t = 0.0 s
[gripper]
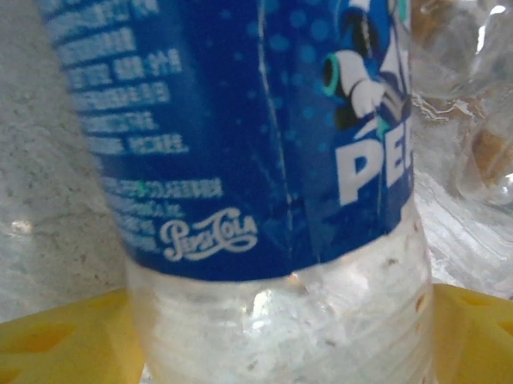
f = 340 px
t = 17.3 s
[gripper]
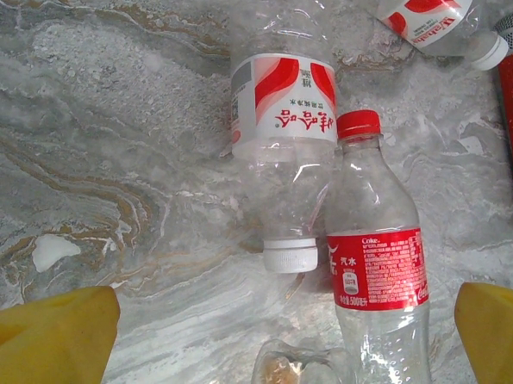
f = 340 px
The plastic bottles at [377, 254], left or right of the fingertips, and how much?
right 5.5 cm
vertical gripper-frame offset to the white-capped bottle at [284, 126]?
up 1.9 cm
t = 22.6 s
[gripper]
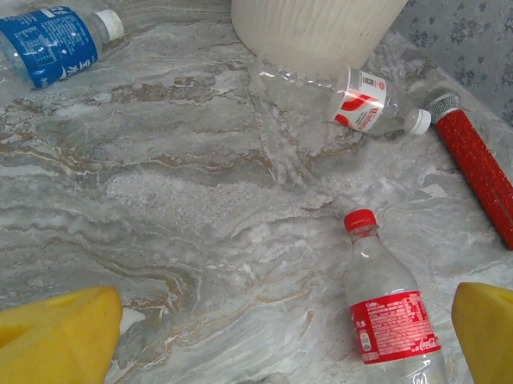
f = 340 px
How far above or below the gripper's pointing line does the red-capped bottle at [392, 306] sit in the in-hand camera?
down 13.4 cm
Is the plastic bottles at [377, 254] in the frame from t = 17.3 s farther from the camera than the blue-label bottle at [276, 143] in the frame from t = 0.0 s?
yes
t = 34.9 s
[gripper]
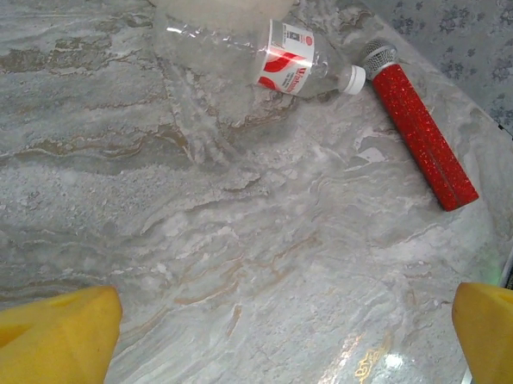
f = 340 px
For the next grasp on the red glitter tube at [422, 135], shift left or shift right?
right
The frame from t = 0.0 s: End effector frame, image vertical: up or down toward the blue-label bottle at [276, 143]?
up
